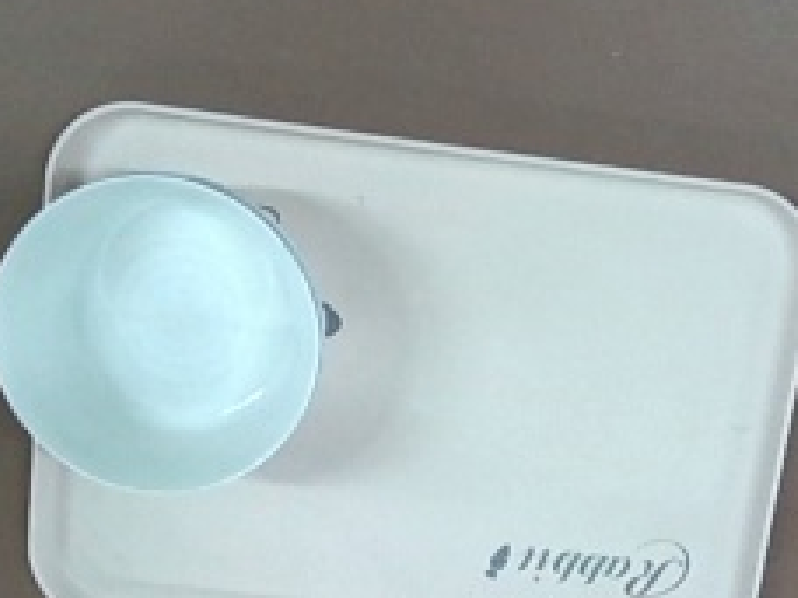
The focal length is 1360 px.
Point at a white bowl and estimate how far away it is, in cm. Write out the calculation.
Position in the image: (152, 312)
Edges: (155, 176), (155, 487)
Size in the image = 487 - 176 = 311 px
True size ~ 11.9 cm
Depth = focal length * true size / size in the image = 1360 * 11.9 / 311 = 52.0 cm
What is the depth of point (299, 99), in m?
0.531
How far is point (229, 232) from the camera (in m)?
0.515
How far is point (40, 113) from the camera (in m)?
0.527
